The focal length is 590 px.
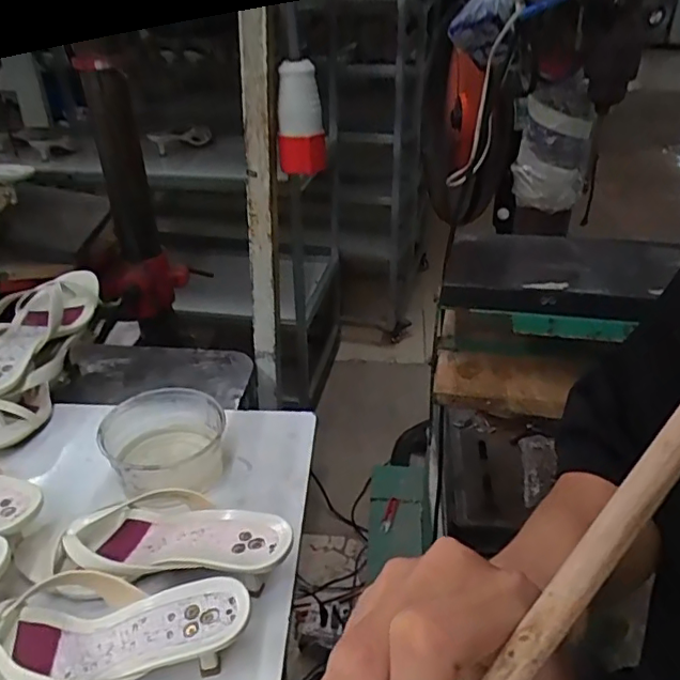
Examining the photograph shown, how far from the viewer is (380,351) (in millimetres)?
2188

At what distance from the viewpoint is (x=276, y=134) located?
0.696 meters

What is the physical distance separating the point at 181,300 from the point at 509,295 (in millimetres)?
1151

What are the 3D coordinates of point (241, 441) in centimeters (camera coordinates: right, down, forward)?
(-10.7, 10.9, 64.1)

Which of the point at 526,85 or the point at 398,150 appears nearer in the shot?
the point at 526,85

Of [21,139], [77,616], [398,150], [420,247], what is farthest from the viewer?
[420,247]

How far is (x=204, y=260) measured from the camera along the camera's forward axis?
193.5cm

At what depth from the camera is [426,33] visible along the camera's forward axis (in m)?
2.128

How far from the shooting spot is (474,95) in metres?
1.125

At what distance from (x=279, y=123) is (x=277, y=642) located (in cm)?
52.3

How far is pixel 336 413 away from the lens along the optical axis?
1892 mm

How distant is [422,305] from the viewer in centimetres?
244.0

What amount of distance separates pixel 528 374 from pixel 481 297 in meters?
0.121

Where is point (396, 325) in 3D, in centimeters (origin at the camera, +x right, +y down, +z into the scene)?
(21.0, -5.4, 222.6)

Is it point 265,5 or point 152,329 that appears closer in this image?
point 265,5

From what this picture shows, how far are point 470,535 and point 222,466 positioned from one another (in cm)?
41.0

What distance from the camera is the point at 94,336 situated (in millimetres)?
1188

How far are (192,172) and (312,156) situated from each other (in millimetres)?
1066

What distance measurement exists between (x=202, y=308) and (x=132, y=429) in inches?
41.08

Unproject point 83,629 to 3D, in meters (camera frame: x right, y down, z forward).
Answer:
(-0.188, 0.213, 0.437)

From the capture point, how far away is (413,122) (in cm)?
207.6

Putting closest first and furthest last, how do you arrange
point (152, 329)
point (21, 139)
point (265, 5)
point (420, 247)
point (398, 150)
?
1. point (265, 5)
2. point (152, 329)
3. point (21, 139)
4. point (398, 150)
5. point (420, 247)

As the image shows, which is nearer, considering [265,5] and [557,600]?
[557,600]
